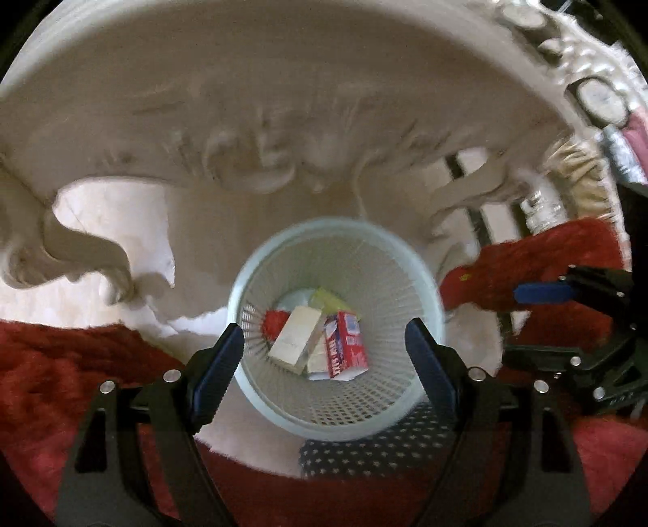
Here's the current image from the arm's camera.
Question: The point at (417, 385) and the red box at (346, 345): which one is nearer to the camera?
Answer: the point at (417, 385)

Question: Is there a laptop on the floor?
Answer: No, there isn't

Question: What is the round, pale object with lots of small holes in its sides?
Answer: A plastic basket or bin

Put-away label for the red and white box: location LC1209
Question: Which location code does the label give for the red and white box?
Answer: The label gives location LC1209.

Question: What is the direct line distance between the yellow-green wrapper at (330, 300) and the red box at (346, 345)?
Answer: 0.098m

Question: Camera-to-point at (367, 413) range?
Answer: 0.246m

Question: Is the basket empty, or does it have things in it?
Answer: It has things in it

